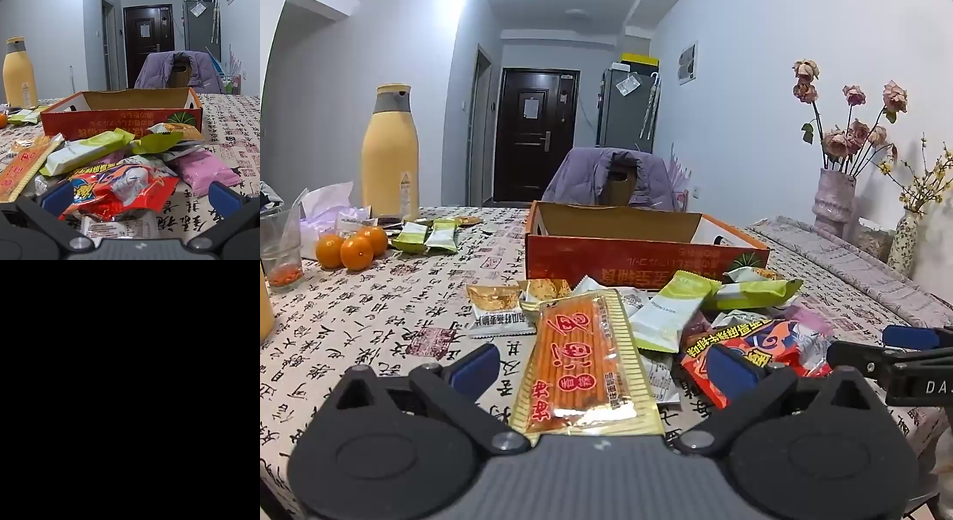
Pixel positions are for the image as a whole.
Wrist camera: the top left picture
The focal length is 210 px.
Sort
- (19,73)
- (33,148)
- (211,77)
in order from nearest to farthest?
(33,148)
(19,73)
(211,77)

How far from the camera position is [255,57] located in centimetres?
143.8

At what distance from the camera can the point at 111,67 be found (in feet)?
13.226

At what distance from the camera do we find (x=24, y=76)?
729 millimetres

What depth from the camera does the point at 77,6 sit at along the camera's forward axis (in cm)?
257.7

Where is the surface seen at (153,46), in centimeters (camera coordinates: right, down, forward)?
(54.7, -199.5, 463.9)

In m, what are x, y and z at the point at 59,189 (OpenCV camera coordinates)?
(-0.040, 0.033, 0.108)

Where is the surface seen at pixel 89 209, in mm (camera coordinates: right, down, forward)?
(-43, 82, 199)

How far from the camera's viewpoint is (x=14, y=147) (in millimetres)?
382

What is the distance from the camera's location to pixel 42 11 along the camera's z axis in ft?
8.797

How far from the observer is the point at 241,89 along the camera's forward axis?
75.15 inches

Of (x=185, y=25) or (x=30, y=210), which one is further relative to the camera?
(x=185, y=25)

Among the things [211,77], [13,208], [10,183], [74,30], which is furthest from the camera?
[74,30]

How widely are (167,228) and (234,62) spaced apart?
2.438 metres

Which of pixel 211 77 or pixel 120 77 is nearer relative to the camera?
pixel 211 77

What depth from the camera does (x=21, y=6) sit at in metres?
2.696

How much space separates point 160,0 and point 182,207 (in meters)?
5.065

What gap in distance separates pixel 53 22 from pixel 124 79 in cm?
244.6

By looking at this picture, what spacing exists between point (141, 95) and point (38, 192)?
16.32 inches

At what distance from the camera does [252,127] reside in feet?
1.415

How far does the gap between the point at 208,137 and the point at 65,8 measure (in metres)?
3.088

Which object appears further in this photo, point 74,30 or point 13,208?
point 74,30

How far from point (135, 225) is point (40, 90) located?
3.409 m
